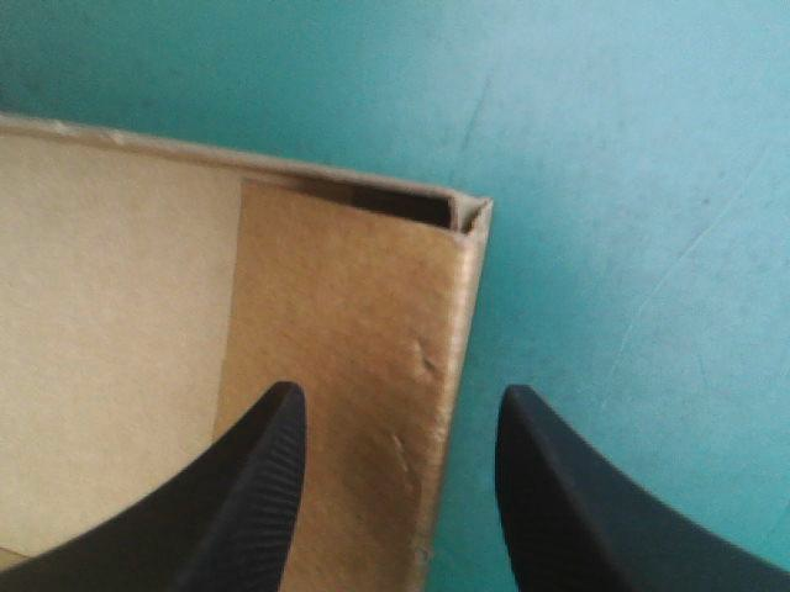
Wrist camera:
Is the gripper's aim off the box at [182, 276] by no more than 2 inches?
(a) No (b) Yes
a
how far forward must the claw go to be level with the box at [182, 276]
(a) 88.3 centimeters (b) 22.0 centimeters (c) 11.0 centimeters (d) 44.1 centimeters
c
